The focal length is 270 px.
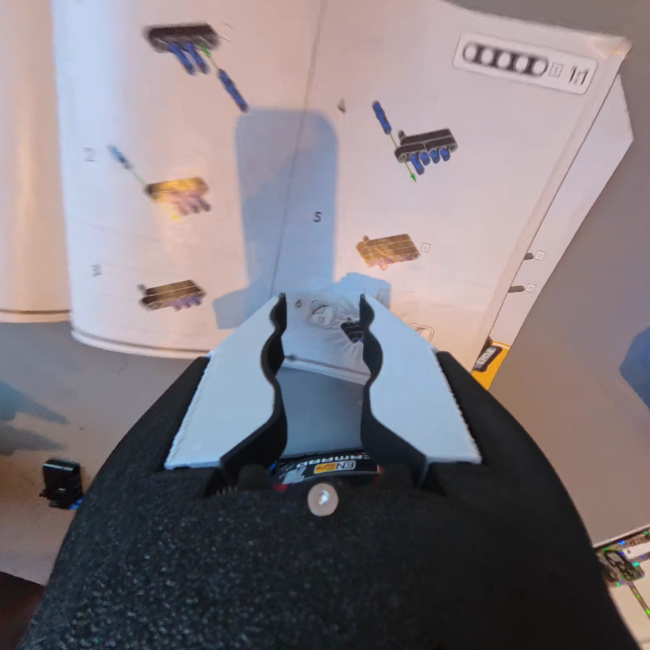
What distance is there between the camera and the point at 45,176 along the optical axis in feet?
0.438

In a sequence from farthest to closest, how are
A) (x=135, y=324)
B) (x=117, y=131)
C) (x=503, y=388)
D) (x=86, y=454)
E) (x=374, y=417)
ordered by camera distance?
(x=86, y=454) → (x=503, y=388) → (x=135, y=324) → (x=117, y=131) → (x=374, y=417)

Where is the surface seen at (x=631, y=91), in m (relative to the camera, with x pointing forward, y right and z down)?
(0.130, 0.146, -0.111)

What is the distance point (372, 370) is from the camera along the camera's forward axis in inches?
4.20

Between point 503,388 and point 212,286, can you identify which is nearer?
point 212,286

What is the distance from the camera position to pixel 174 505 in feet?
0.177

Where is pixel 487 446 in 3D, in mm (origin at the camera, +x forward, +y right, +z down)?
(65, 39, 29)

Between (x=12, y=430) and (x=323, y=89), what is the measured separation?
0.326 meters

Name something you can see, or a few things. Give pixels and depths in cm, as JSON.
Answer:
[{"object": "shiny sticker sheet", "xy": [626, 562], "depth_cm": 22.0}, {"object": "open instruction book", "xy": [351, 176], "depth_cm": 14.4}]

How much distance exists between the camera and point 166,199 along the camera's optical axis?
0.127 metres

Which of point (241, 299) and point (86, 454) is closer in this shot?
point (241, 299)

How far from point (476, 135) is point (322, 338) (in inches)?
5.38

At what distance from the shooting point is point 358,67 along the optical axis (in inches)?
4.97

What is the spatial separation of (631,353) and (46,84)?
34.4 cm

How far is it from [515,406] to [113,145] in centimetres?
26.6

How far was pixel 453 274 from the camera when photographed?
16.1 cm

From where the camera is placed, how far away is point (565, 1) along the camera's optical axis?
12.1 cm

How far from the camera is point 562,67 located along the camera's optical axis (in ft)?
0.416
